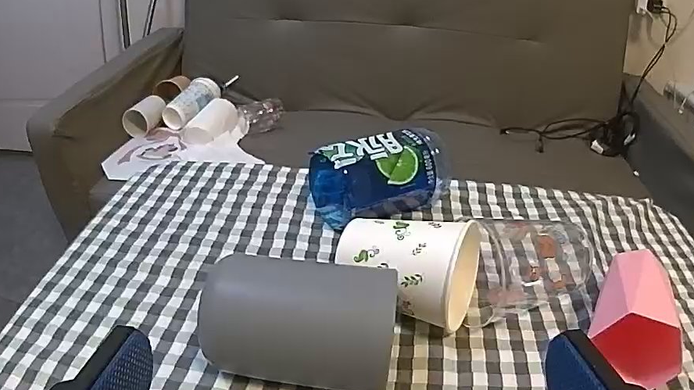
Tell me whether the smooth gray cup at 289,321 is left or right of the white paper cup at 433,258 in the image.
left
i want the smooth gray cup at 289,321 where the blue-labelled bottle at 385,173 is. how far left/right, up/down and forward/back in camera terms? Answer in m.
right: 0.060 / up: 0.080 / forward: 0.153
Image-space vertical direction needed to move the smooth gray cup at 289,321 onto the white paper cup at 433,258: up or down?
up
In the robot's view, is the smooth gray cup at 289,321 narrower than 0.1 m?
Yes
